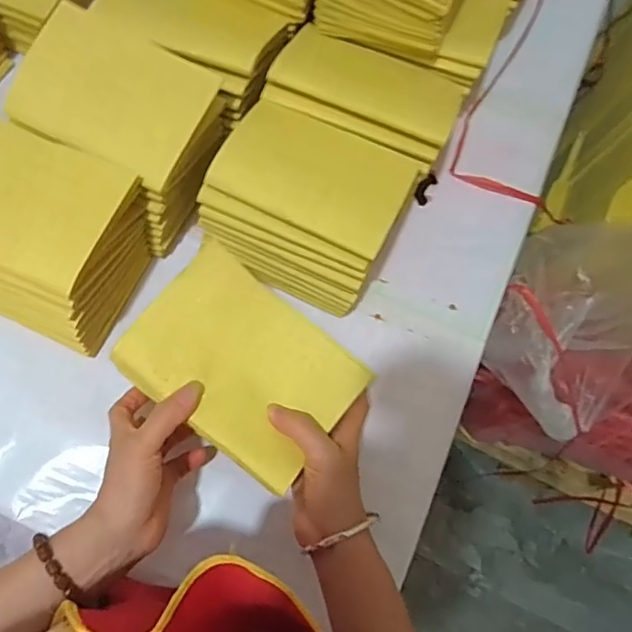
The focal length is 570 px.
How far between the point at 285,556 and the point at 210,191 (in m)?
0.313

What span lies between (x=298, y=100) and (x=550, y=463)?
119.5cm

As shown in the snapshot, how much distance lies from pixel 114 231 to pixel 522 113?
0.465 metres

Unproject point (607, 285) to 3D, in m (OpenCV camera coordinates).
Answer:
(0.277, -0.030, 0.606)

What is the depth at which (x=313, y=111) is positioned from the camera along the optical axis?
51.6 centimetres

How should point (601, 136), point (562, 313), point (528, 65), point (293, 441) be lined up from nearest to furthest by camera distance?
point (293, 441), point (562, 313), point (528, 65), point (601, 136)

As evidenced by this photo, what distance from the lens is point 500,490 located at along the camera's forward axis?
1.475m

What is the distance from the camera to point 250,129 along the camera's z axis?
0.490 meters

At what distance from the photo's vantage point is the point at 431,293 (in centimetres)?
57.9

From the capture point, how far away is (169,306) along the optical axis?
39.7 cm

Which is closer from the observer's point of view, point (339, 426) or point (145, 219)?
point (339, 426)

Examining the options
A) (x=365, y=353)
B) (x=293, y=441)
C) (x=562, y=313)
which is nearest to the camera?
(x=293, y=441)

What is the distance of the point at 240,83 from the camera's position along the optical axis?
1.611 feet

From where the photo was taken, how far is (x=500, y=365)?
0.612m

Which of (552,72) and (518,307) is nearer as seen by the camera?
(518,307)

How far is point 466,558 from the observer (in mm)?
1396

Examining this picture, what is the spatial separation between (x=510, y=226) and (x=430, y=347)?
16.2 cm

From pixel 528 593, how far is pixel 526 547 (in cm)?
10.6

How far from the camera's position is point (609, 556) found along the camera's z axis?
4.703ft

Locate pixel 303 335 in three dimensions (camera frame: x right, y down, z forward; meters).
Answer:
(-0.012, 0.015, 0.422)

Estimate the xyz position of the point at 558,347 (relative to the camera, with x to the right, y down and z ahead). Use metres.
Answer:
(0.232, 0.031, 0.604)

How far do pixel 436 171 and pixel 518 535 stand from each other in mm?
1164

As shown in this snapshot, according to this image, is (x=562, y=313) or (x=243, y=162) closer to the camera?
(x=243, y=162)
